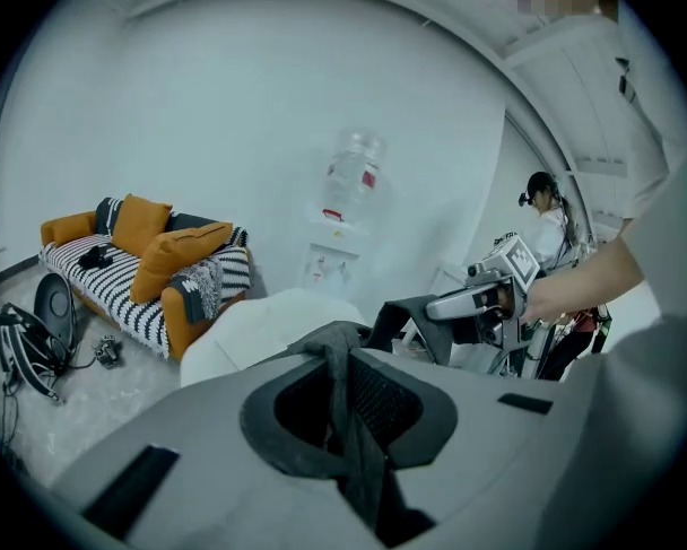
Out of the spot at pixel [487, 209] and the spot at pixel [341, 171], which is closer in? The spot at pixel [341, 171].
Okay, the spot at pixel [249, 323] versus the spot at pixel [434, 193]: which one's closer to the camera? The spot at pixel [249, 323].
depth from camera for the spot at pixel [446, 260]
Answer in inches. ~50.5 in.
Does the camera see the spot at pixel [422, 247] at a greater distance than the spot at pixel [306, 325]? Yes.
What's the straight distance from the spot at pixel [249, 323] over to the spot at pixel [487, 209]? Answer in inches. ~74.0 in.
